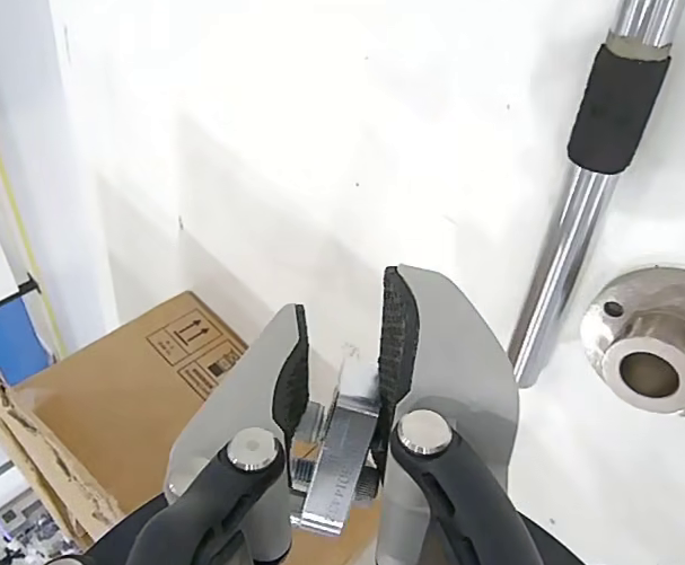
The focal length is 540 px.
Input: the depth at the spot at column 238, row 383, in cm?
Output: 10.4
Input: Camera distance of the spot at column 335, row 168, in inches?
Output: 10.1
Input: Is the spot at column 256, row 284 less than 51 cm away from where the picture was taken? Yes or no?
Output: Yes
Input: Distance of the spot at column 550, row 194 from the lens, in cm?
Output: 18.6
